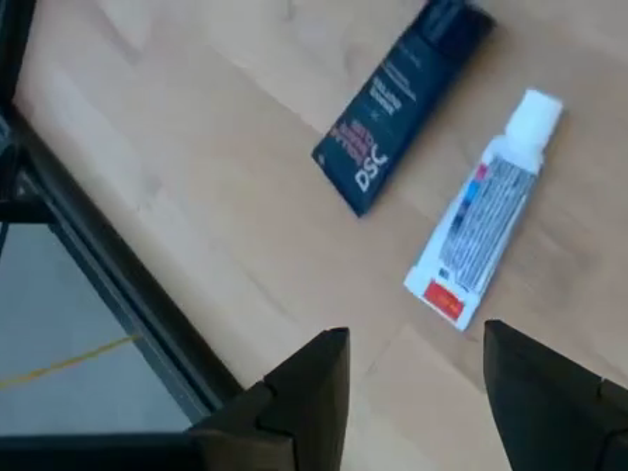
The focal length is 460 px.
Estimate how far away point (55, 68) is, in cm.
37.9
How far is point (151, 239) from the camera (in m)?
0.325
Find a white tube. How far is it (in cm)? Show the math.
Location: (483, 211)
Edges: (434, 308), (542, 92)
Span in the image = √((542 − 434)² + (308 − 92)²) = 241 px
True span ≈ 10.2 cm
Depth = focal length × true span ÷ span in the image = 460 × 10.2 ÷ 241 = 19.5 cm
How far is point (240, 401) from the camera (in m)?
0.069
